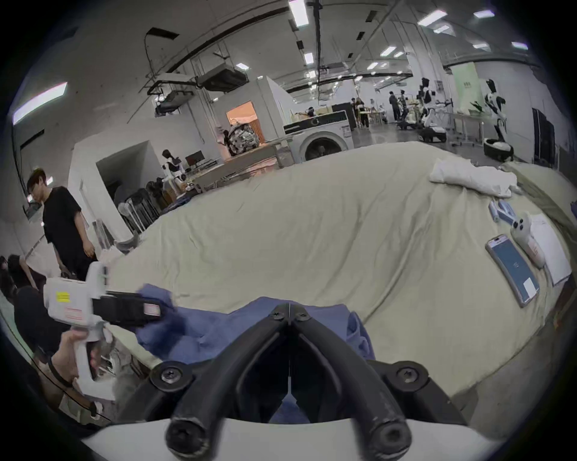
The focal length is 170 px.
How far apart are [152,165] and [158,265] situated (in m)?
5.565

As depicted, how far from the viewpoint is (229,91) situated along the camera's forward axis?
4.787 metres

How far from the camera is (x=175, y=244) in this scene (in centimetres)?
60.2

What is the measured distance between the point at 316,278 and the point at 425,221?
267 millimetres

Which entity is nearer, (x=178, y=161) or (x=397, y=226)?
(x=397, y=226)

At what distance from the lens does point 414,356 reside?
0.136 m

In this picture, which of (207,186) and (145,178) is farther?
(145,178)

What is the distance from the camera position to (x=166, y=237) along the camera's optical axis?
701 millimetres

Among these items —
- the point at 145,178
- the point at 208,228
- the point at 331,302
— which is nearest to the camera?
the point at 331,302

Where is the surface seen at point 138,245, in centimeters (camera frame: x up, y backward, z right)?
(-9.2, -76.5, -90.5)

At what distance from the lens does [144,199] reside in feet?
12.270

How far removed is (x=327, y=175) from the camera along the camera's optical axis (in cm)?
68.8

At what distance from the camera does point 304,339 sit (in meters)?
0.077

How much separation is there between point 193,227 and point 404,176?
849 mm

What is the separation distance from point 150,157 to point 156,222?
4848mm

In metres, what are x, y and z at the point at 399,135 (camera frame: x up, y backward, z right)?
(2.925, -3.989, 3.408)

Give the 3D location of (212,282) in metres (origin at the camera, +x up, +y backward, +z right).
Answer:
(-0.122, -0.366, -0.178)

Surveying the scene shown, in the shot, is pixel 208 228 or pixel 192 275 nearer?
pixel 192 275

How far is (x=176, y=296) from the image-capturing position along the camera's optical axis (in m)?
0.352

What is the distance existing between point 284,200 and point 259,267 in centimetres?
30.9

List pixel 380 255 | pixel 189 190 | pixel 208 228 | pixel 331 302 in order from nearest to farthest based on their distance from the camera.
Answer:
pixel 331 302, pixel 380 255, pixel 208 228, pixel 189 190

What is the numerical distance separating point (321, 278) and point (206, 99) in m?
7.419

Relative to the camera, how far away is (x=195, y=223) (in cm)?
71.7
